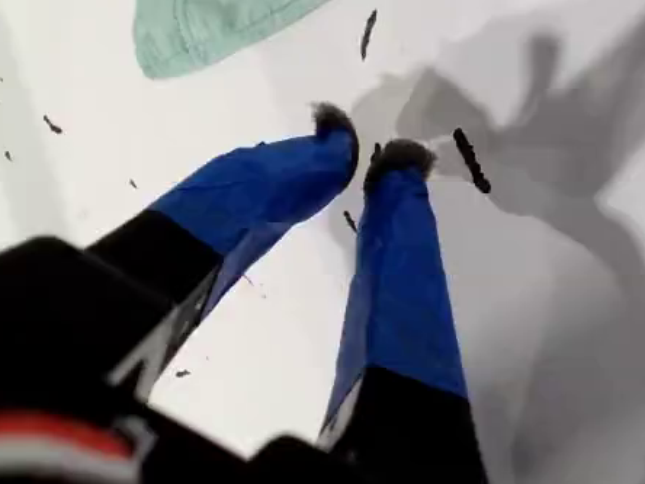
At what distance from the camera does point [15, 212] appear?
30.5 cm
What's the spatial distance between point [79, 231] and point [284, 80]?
11.9 cm
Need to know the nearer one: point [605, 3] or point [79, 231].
point [605, 3]
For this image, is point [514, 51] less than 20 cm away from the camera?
yes
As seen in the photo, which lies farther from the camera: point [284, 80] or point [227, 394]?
point [227, 394]
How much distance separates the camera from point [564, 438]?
18.1 cm
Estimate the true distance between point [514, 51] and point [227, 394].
15.5 cm
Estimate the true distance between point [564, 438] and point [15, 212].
23.4 cm
